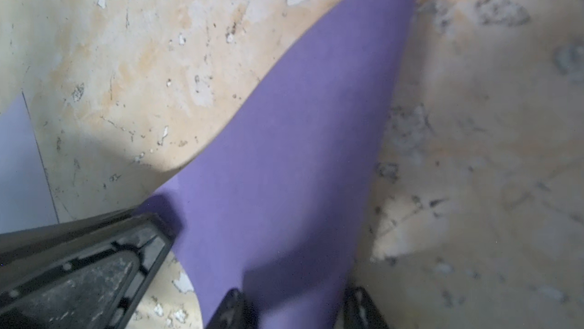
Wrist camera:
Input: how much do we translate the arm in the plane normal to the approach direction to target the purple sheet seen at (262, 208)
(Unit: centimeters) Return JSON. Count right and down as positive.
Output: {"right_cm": -0.9, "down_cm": -2.0}
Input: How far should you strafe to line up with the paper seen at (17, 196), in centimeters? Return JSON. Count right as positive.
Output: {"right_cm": -21.4}
